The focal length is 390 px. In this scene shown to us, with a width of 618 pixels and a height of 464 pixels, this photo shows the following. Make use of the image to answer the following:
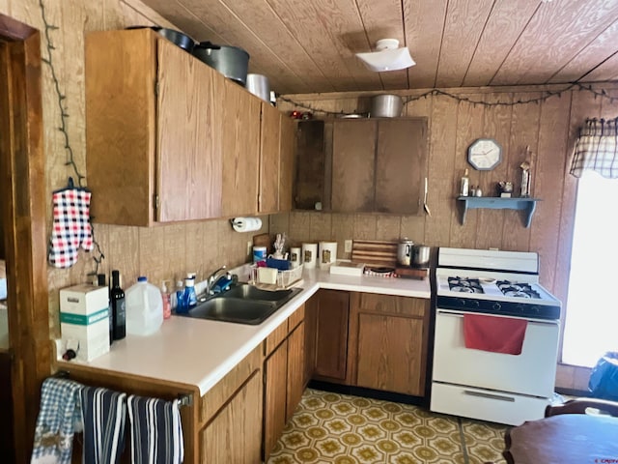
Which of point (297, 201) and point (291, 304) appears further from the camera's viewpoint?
point (297, 201)

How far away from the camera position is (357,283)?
2.78 m

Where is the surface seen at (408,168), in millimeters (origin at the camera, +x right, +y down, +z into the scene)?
(754, -477, 2912)

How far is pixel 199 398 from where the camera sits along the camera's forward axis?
4.24 ft

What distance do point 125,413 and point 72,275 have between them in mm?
579

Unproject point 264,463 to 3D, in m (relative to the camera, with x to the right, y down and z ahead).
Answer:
(-0.24, 1.21, 2.02)

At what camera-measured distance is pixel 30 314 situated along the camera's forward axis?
136 cm

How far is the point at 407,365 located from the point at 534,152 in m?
1.85

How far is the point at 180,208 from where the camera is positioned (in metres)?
1.63

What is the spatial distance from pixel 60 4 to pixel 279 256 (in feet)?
6.70

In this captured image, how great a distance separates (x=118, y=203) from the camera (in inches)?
59.5

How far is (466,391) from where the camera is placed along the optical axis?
2.55m

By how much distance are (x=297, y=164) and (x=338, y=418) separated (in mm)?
1891

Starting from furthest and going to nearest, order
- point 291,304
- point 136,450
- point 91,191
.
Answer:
point 291,304, point 91,191, point 136,450

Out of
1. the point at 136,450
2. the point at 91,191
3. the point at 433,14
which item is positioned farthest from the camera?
the point at 433,14

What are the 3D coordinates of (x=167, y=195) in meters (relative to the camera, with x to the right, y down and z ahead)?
(-0.57, -0.14, 1.54)

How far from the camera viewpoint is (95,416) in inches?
50.9

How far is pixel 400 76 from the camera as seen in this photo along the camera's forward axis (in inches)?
109

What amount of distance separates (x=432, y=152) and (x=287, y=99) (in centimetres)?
131

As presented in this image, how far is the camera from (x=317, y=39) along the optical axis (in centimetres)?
212

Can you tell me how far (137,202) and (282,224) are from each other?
2.03 m

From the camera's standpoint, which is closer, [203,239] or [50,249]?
[50,249]

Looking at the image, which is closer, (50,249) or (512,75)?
(50,249)
